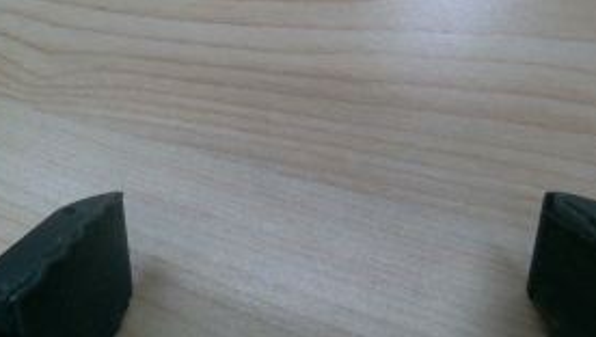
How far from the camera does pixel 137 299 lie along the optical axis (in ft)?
0.322

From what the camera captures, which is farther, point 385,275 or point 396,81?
point 396,81

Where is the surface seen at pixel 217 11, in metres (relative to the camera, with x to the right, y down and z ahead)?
(-0.024, -0.046, 0.141)

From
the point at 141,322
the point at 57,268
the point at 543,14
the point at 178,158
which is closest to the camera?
the point at 57,268

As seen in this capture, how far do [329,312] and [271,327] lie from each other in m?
0.012

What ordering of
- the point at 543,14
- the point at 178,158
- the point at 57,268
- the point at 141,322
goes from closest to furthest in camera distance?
1. the point at 57,268
2. the point at 141,322
3. the point at 178,158
4. the point at 543,14

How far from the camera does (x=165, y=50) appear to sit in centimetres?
13.3

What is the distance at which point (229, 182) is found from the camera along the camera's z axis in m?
0.112

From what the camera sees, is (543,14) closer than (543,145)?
No

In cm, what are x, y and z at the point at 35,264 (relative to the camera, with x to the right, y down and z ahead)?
(-3.5, 1.3, 6.1)

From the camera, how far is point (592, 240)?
2.78 inches

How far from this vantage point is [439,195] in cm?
11.1

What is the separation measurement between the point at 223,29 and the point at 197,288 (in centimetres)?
7.6

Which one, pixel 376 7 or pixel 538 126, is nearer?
pixel 538 126

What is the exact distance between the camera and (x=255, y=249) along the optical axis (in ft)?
0.341

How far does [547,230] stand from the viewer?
0.081 meters

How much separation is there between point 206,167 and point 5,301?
0.063 metres

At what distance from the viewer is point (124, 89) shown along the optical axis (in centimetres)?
12.6

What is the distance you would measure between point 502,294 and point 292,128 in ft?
0.203

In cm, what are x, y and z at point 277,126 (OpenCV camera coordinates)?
(-0.5, -1.1, 12.0)

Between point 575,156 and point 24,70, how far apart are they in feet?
0.482

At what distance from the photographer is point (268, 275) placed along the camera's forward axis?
0.331 feet

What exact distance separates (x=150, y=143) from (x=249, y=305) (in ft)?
0.159
